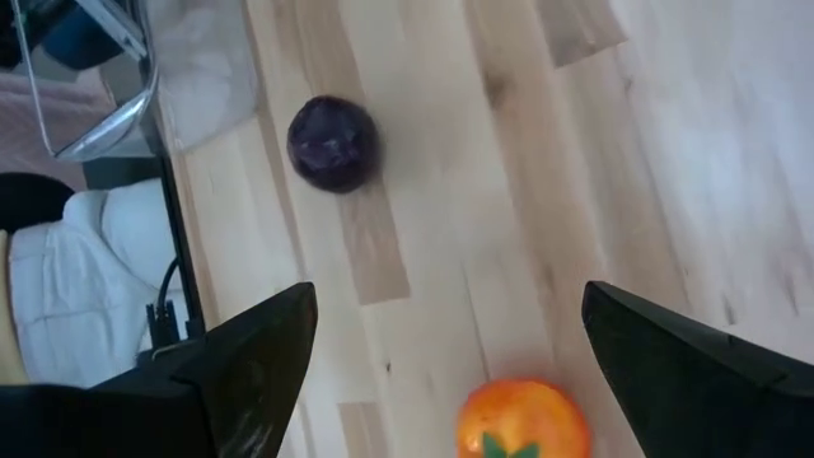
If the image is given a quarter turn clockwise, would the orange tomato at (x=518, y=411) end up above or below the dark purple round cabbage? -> Below
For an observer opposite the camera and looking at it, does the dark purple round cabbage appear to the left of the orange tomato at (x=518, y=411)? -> No
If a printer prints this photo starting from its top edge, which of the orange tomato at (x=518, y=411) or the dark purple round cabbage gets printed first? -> The dark purple round cabbage
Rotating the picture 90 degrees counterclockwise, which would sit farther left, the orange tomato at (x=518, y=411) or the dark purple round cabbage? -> The dark purple round cabbage
